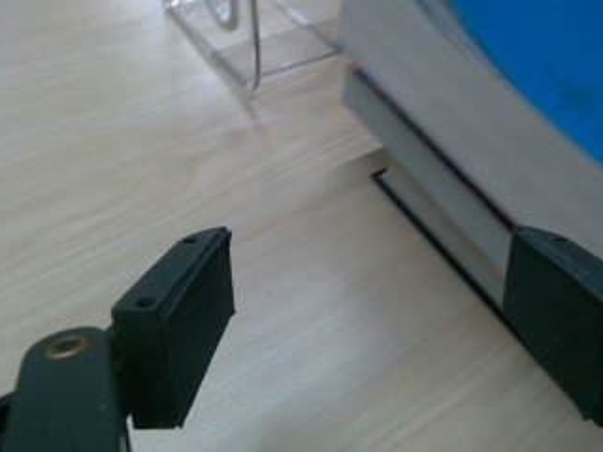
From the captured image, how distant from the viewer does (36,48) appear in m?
0.279

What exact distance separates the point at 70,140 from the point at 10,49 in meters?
0.099

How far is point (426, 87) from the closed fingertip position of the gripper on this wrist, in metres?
0.072

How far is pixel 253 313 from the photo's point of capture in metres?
0.179

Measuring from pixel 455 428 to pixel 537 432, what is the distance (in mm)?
33

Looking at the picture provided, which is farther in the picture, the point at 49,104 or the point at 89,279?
the point at 49,104

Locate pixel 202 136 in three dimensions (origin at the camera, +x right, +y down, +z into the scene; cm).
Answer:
(-5.6, -5.1, 23.8)

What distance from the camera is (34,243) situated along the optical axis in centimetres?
19.8

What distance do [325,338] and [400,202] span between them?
0.082 m

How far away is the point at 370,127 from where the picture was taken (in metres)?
0.192

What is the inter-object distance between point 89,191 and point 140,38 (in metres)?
0.136

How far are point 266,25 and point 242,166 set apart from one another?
0.472 feet

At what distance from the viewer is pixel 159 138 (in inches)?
9.31

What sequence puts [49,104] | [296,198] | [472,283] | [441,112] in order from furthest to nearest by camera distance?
[49,104] > [296,198] > [472,283] > [441,112]

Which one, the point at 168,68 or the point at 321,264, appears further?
the point at 168,68

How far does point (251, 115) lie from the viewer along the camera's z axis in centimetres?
25.0

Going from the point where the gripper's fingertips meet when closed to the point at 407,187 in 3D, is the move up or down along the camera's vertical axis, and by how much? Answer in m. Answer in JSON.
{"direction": "up", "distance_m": 0.027}

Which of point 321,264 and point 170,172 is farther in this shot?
point 170,172

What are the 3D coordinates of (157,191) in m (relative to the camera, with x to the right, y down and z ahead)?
(-0.074, -0.018, 0.216)

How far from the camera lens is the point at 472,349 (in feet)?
0.559

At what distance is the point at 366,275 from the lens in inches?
7.49

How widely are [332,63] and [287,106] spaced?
0.188ft

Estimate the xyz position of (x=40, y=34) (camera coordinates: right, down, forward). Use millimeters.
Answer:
(-175, -129, 287)

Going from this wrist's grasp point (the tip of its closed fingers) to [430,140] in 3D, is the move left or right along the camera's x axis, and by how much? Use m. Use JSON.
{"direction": "right", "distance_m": 0.032}

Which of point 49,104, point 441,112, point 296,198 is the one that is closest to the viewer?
point 441,112

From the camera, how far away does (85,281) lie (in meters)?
0.188

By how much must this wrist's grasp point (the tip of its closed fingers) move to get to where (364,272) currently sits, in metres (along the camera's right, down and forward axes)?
(0.012, 0.014, 0.079)
